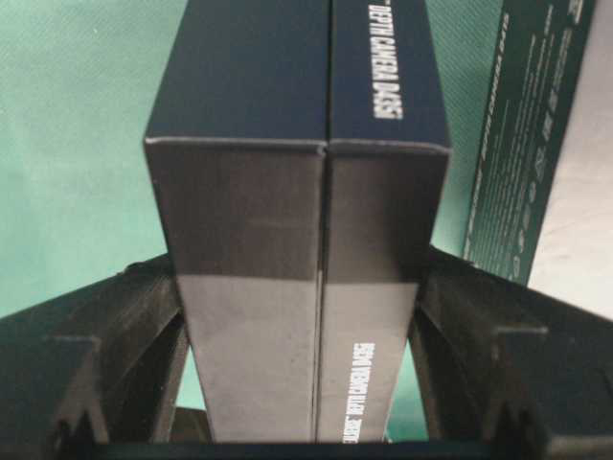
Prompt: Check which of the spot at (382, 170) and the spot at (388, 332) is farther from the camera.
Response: The spot at (388, 332) is further away.

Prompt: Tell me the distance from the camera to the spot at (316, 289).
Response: Roughly 0.118 meters.

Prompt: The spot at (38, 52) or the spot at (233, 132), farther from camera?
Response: That's the spot at (38, 52).

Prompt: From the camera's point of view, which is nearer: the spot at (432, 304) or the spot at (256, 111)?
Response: That's the spot at (256, 111).

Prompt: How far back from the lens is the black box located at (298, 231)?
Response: Estimated at 0.107 meters.

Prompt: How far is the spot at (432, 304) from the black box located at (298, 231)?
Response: It comes to 0.036 meters.

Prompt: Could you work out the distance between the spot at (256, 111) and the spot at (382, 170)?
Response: 0.021 meters or so.

